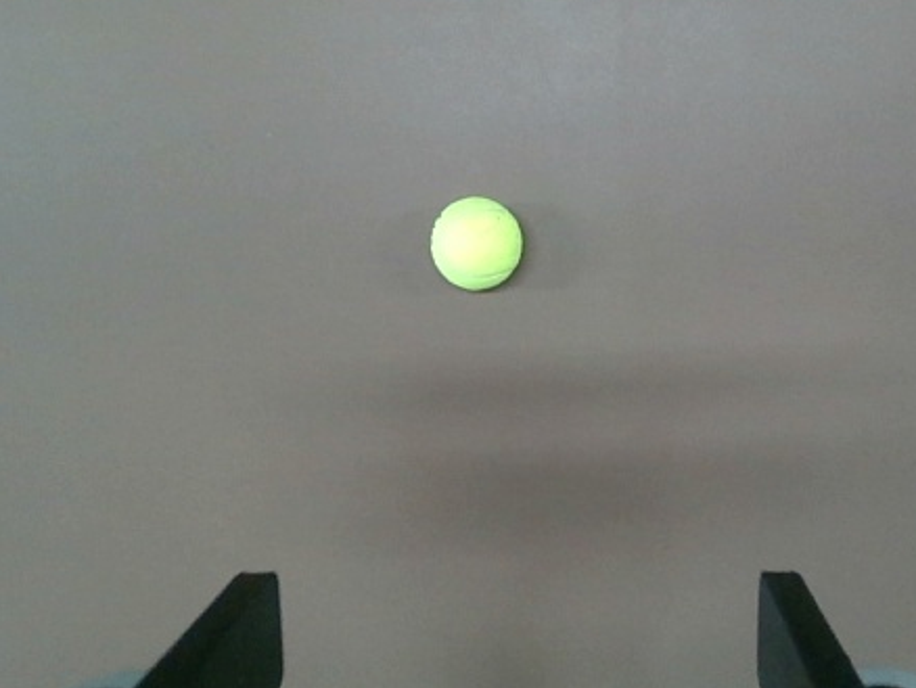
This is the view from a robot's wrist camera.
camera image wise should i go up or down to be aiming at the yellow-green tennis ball up
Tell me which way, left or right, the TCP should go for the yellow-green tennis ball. left
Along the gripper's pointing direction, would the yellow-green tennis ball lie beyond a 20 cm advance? yes
